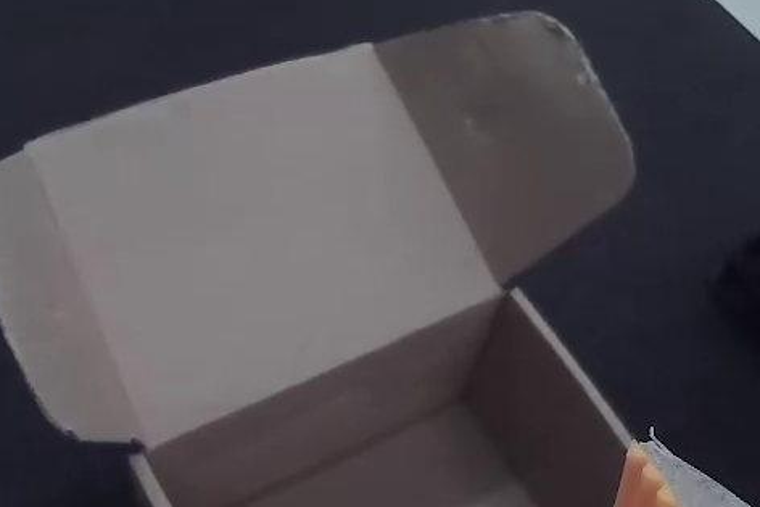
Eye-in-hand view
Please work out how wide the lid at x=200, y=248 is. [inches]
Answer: 4.9
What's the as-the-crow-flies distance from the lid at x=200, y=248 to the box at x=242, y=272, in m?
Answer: 0.018
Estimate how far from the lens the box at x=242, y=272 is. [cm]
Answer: 34.0
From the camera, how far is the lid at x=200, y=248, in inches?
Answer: 13.3
